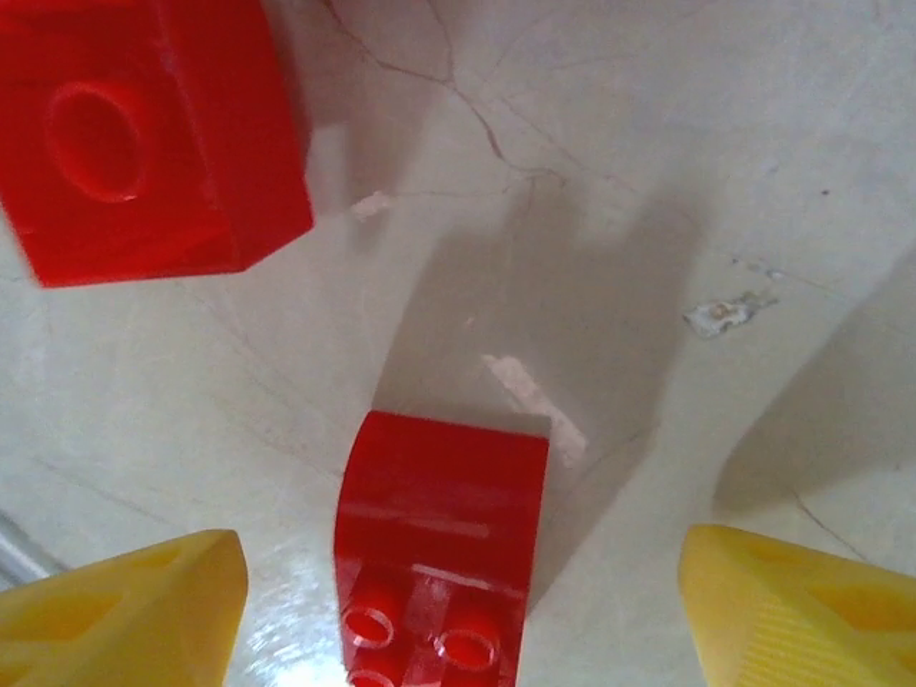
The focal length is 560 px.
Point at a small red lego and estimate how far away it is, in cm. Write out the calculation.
Pixel: (440, 500)
Edge pixels: (335, 544), (531, 570)
Apparent span = √((531 - 335)² + (570 - 544)²) = 198 px
True span ≈ 3.1 cm
Depth = focal length × true span / apparent span = 560 × 3.1 / 198 = 8.8 cm
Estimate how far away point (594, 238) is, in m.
0.078
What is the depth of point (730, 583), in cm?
7.7
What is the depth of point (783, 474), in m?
0.087
